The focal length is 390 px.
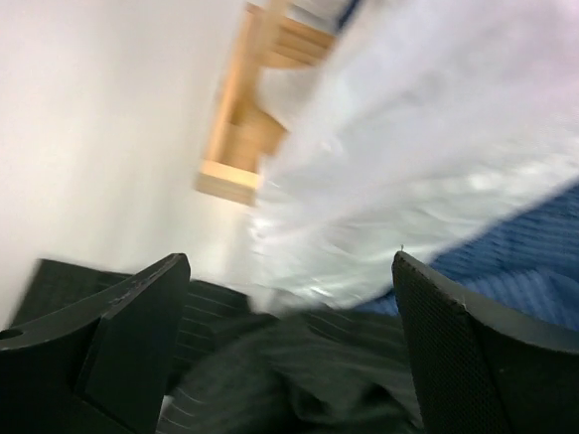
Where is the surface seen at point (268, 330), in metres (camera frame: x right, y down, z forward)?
(-0.018, 0.097, 0.334)

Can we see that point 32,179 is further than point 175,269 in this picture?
Yes

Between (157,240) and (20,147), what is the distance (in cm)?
16.6

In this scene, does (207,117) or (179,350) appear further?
(207,117)

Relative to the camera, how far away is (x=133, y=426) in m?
0.101

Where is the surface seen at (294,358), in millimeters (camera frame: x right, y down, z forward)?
(4, 112, 310)

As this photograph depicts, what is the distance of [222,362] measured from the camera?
12.50 inches

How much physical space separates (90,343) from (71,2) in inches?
20.15

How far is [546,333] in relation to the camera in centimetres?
7.5

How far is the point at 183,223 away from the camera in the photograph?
1.338 feet

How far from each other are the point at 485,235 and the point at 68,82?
457 millimetres

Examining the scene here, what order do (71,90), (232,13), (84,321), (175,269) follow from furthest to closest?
(232,13) > (71,90) > (175,269) > (84,321)

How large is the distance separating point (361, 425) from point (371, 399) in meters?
0.021

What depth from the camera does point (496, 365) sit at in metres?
0.075

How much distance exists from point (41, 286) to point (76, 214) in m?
0.075

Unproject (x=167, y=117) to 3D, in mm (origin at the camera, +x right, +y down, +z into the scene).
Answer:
(-140, -114, 440)

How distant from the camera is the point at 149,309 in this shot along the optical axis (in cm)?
11.1

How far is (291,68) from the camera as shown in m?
0.509

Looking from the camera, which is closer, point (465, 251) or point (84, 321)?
point (84, 321)

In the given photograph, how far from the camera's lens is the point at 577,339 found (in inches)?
2.81

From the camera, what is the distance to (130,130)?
422 mm

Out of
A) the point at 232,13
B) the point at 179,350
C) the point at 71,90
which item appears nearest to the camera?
the point at 179,350

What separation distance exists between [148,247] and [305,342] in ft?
0.609
